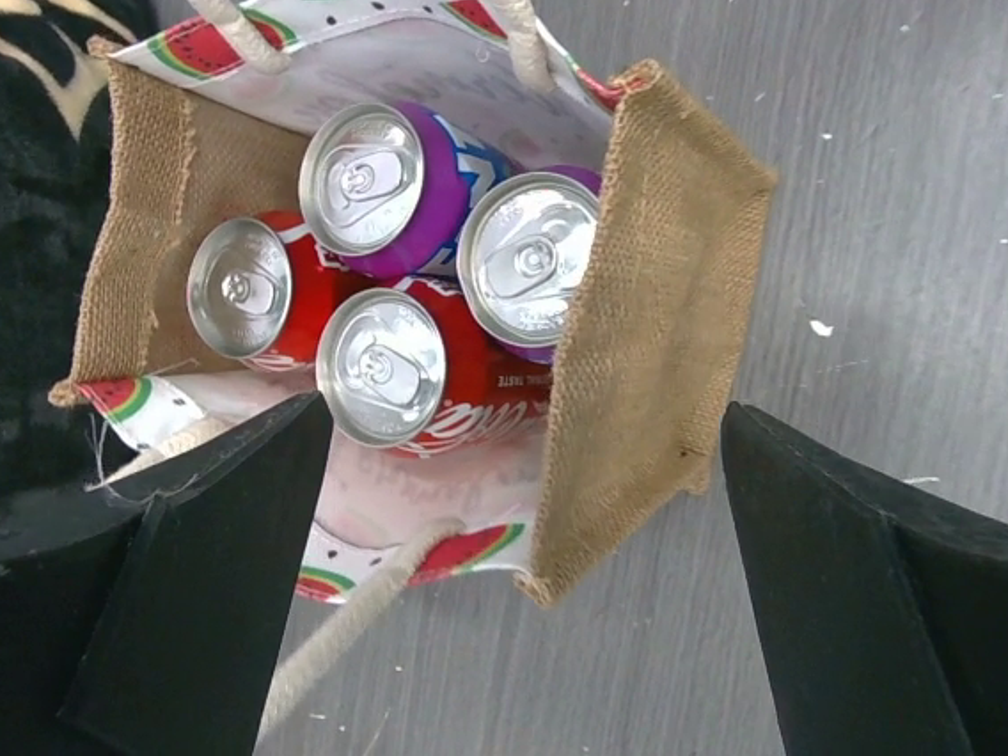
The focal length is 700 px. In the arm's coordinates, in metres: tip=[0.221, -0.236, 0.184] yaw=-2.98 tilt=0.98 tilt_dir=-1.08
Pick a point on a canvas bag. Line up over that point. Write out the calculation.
Canvas bag: pixel (650, 348)
Going straight down, the gripper lands at: (580, 402)
Error right in the picture: about 0.007 m
Error up in the picture: about 0.014 m
Picture right, in the arm's axes = (cos(yaw), sin(yaw)) = (cos(-2.98), sin(-2.98)) = (-0.987, -0.161)
Picture up, in the arm's axes = (-sin(yaw), cos(yaw)) = (0.161, -0.987)
Move = error right * picture right + error up * picture up = 0.007 * (-0.987, -0.161) + 0.014 * (0.161, -0.987) = (-0.005, -0.015) m
Target = tip + move = (0.221, -0.236) + (-0.005, -0.015) = (0.216, -0.251) m
Distance to move = sqrt((-0.005)^2 + (-0.015)^2) = 0.016 m
Lined up before moving (within 0.02 m)? 0.016 < 0.02, so yes
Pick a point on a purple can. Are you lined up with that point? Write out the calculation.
Purple can: pixel (394, 178)
Going straight down, the gripper lands at: (580, 402)
Error right in the picture: about -0.077 m
Error up in the picture: about 0.070 m
Picture right, in the arm's axes = (cos(yaw), sin(yaw)) = (cos(-2.98), sin(-2.98)) = (-0.987, -0.161)
Picture up, in the arm's axes = (-sin(yaw), cos(yaw)) = (0.161, -0.987)
Move = error right * picture right + error up * picture up = -0.077 * (-0.987, -0.161) + 0.070 * (0.161, -0.987) = (0.087, -0.057) m
Target = tip + move = (0.221, -0.236) + (0.087, -0.057) = (0.308, -0.293) m
Distance to move = sqrt(0.087^2 + (-0.057)^2) = 0.104 m
Lined up (within 0.02 m)? 0.104 >= 0.02, so no
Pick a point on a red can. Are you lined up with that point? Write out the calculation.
Red can: pixel (268, 290)
Going straight down, the gripper lands at: (580, 402)
Error right in the picture: about -0.131 m
Error up in the picture: about 0.034 m
Picture right, in the arm's axes = (cos(yaw), sin(yaw)) = (cos(-2.98), sin(-2.98)) = (-0.987, -0.161)
Picture up, in the arm's axes = (-sin(yaw), cos(yaw)) = (0.161, -0.987)
Move = error right * picture right + error up * picture up = -0.131 * (-0.987, -0.161) + 0.034 * (0.161, -0.987) = (0.135, -0.012) m
Target = tip + move = (0.221, -0.236) + (0.135, -0.012) = (0.356, -0.248) m
Distance to move = sqrt(0.135^2 + (-0.012)^2) = 0.136 m
Lined up (within 0.02 m)? 0.136 >= 0.02, so no
